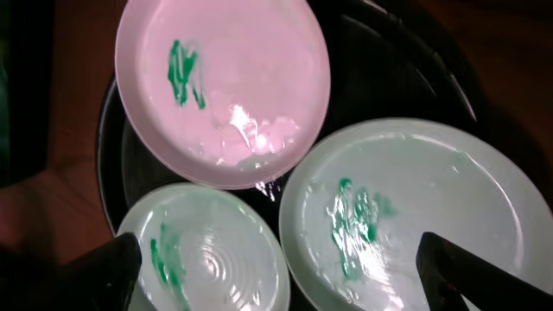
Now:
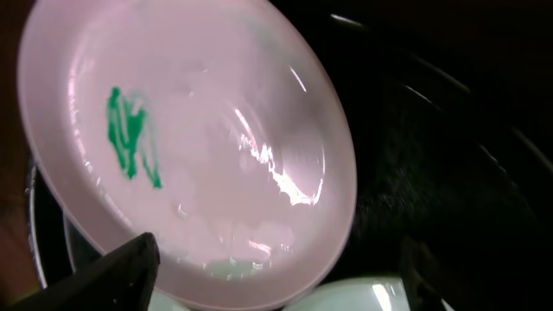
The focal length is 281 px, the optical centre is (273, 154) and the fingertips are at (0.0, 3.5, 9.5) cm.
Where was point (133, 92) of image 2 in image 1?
[189, 41]
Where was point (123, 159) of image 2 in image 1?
[177, 90]
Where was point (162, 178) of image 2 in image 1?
[206, 99]
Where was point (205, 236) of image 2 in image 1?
[236, 138]
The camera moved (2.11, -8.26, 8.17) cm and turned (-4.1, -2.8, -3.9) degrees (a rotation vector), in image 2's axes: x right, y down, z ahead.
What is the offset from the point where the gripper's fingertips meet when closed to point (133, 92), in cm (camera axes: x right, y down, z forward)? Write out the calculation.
Match in image 1: (189, 41)
Lens distortion: small
Without the rotation = (189, 41) rotated by (4.1, 2.8, 3.9) degrees = (210, 13)
Shift in y = 13 - 92 = -79 px
Pixels from centre = 13 - 154 = -141 px
Depth = (focal length * move down - pixels from centre * move ahead) / shift = (281 * (-8.26) - (-141) * 8.17) / (-79) = (-2321.06 - (-1151.97)) / (-79) = -1169.09 / (-79) = 14.8 cm
Right of the camera = (x - centre x) * depth / focal length = (133 - 273) * 14.8 / 281 = -7.4 cm
Down from the camera = (y - centre y) * depth / focal length = (92 - 154) * 14.8 / 281 = -3.3 cm
Offset = (right, down, depth) - fingertips = (-7.4, -3.3, 14.8) - (0.0, 3.5, 9.5) = (-7.4, -6.8, 5.3) cm
Between the fingers? no
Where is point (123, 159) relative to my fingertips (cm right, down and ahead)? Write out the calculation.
Match in image 1: (177, 90)
Lens distortion: small
Without the rotation = (177, 90) rotated by (4.1, 2.8, 3.9) degrees = (196, 64)
Shift in y = 64 - 159 = -95 px
Pixels from centre = 64 - 154 = -90 px
Depth = (focal length * move down - pixels from centre * move ahead) / shift = (281 * (-8.26) - (-90) * 8.17) / (-95) = (-2321.06 - (-735.3)) / (-95) = -1585.76 / (-95) = 16.7 cm
Right of the camera = (x - centre x) * depth / focal length = (123 - 273) * 16.7 / 281 = -8.9 cm
Down from the camera = (y - centre y) * depth / focal length = (159 - 154) * 16.7 / 281 = 0.3 cm
Offset = (right, down, depth) - fingertips = (-8.9, 0.3, 16.7) - (0.0, 3.5, 9.5) = (-8.9, -3.2, 7.2) cm
Between the fingers? no
